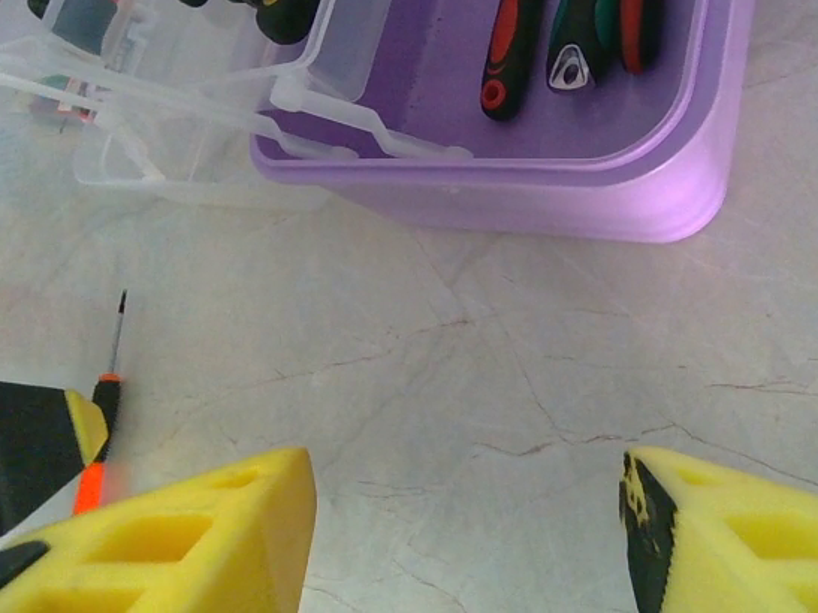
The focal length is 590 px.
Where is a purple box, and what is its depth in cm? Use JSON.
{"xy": [624, 160], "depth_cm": 12.8}
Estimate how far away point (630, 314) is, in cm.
19.1
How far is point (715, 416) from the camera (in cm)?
16.9
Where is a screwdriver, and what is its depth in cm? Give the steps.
Position in the image: (512, 51)
Opposite edges: (500, 2), (544, 11)
Size in pixels = √((544 - 500)² + (11 - 2)²) = 45 px
Actual size ≈ 1.8 cm
Depth = focal length · actual size / size in pixels = 590 · 1.8 / 45 = 23.6 cm
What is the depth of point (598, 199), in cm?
14.5
